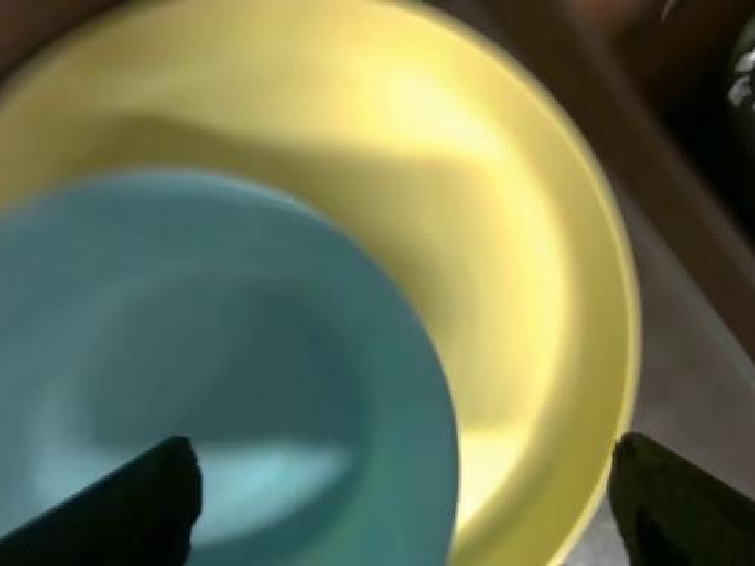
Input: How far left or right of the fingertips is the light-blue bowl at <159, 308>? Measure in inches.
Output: left by 2.6
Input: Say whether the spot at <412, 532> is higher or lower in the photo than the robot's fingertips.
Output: lower
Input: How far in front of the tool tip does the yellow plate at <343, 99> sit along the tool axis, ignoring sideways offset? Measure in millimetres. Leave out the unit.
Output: 88
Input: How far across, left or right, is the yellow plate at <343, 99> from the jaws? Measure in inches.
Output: left by 0.6
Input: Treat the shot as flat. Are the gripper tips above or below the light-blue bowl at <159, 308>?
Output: below
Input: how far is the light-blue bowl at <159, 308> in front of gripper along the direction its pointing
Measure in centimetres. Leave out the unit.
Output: 5.3
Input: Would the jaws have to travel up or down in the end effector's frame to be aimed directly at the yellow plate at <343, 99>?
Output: up
